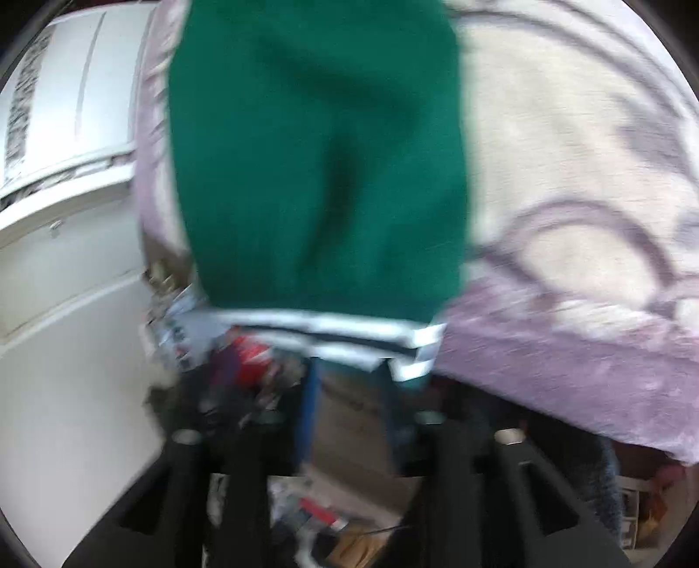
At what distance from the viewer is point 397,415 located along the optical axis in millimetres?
76

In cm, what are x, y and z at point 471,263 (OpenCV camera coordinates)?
(9.9, -2.5, 19.8)

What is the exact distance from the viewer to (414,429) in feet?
0.23

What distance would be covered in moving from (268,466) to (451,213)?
6.72 inches

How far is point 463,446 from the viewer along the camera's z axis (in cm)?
6.1

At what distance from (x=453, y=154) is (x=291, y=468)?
0.18 m

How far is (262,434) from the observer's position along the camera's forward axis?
6.7 cm

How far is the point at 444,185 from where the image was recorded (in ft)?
0.51

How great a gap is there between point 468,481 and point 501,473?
0.01 metres

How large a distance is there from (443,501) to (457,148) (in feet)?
0.59

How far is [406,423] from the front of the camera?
7.2 centimetres

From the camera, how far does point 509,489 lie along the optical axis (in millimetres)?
43

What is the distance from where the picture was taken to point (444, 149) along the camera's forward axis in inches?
5.73

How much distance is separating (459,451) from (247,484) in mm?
55

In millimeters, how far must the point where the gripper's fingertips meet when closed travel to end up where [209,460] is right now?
83

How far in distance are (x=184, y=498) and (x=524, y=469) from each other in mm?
86

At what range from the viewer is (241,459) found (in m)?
0.06

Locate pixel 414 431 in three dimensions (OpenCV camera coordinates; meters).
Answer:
(0.020, 0.040, 0.069)

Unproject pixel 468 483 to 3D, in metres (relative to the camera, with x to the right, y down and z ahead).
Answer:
(0.029, 0.045, 0.048)
